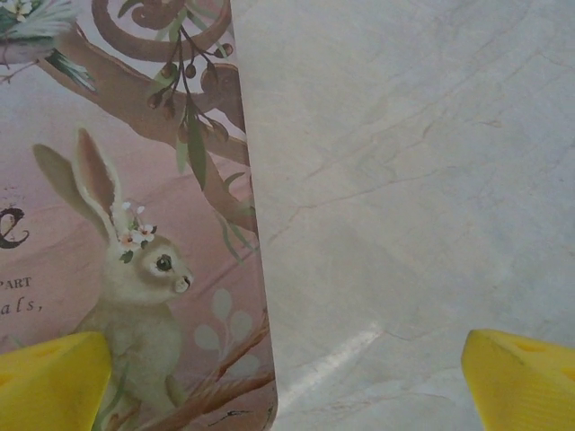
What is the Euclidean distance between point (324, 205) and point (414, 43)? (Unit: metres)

roughly 0.120 metres

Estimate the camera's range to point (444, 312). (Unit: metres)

roughly 0.211 metres

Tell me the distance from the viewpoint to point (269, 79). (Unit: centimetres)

roughly 19.8 centimetres

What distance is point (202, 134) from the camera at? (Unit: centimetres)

roughly 10.4 centimetres

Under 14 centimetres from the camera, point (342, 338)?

nope

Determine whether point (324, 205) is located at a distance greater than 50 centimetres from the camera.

nope

